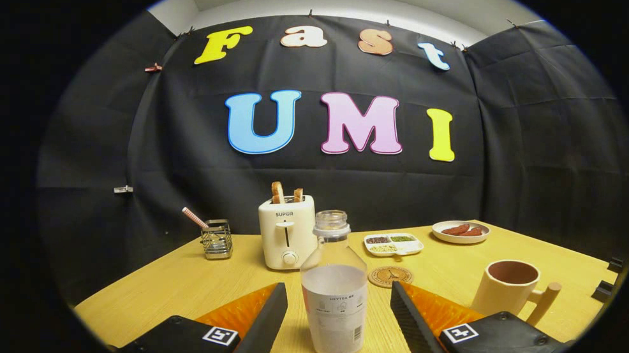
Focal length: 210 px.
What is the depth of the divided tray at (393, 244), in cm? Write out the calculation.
Physical span ~ 16.5 cm
Endpoints: (364, 246), (422, 243)
Apparent span = sqrt((422 - 364)**2 + (246 - 243)**2) = 58 px
Distance = focal length * physical span / apparent span = 210 * 16.5 / 58 = 59.7 cm
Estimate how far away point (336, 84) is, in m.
0.765
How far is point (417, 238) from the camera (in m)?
0.633
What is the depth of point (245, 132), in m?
0.706
